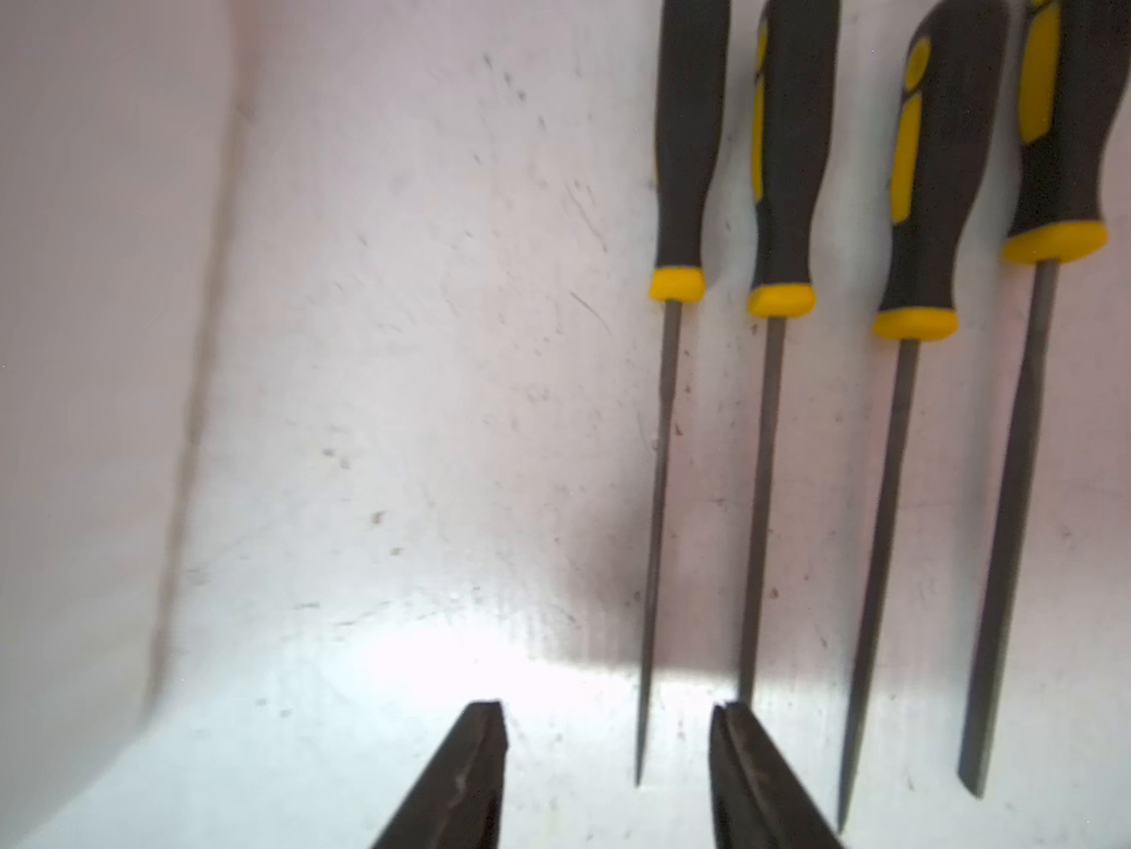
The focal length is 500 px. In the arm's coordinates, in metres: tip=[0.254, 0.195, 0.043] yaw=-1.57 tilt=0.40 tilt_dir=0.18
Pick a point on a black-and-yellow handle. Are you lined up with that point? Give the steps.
Black-and-yellow handle: at (1081, 35)
Going straight down, the gripper lands at: (633, 644)
Error right in the image ≈ 0.087 m
Error up in the image ≈ 0.124 m
Image right, in the arm's axes = (cos(yaw), sin(yaw)) = (cos(-1.57), sin(-1.57)) = (0.001, -1.000)
Image up, in the arm's axes = (-sin(yaw), cos(yaw)) = (1.000, 0.001)
Move = error right × image right + error up × image up = 0.087 × (0.001, -1.000) + 0.124 × (1.000, 0.001) = (0.124, -0.087) m
Target = tip + move = (0.254, 0.195) + (0.124, -0.087) = (0.378, 0.108) m
Length of the move = √(0.124² + (-0.087)²) = 0.151 m
Lined up (within 0.02 m)? 0.151 ≥ 0.02, so no
